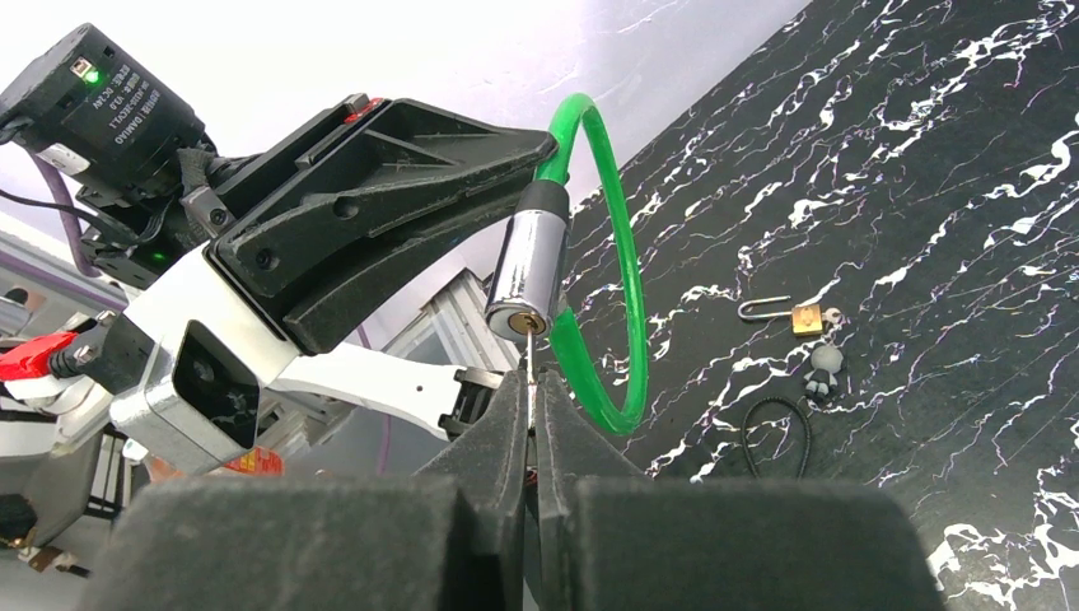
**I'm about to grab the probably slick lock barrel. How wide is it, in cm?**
Probably around 1.9 cm.

